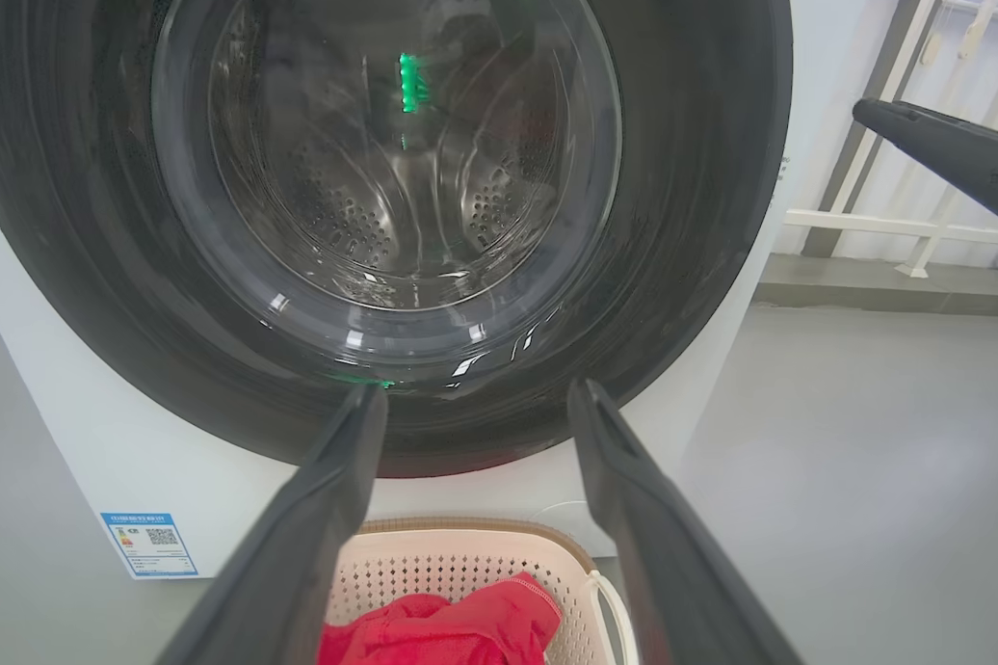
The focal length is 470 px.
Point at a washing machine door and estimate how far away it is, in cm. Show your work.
Position in the image: (679, 224)
Endpoints: (0, 229), (758, 229)
Size in the image = 758 - 0 = 758 px
Physical size: about 46.5 cm
Depth = focal length * physical size / size in the image = 470 * 46.5 / 758 = 28.8 cm
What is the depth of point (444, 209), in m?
0.356
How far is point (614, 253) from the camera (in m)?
0.329
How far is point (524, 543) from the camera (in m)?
0.452
